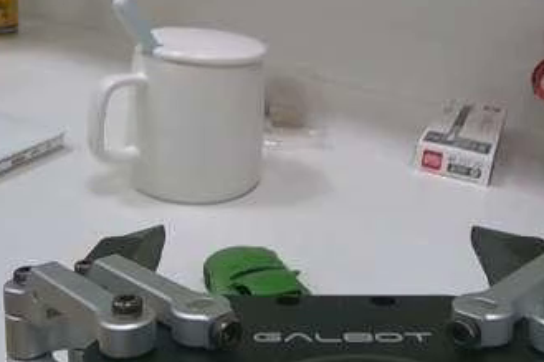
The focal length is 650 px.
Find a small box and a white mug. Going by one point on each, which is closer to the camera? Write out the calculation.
Small box: pixel (458, 142), depth ≈ 49.6 cm
White mug: pixel (194, 134), depth ≈ 39.5 cm
Comparison: 39.5 < 49.6
Answer: white mug
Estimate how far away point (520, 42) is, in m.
0.616
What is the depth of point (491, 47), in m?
0.628
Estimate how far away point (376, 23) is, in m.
0.675
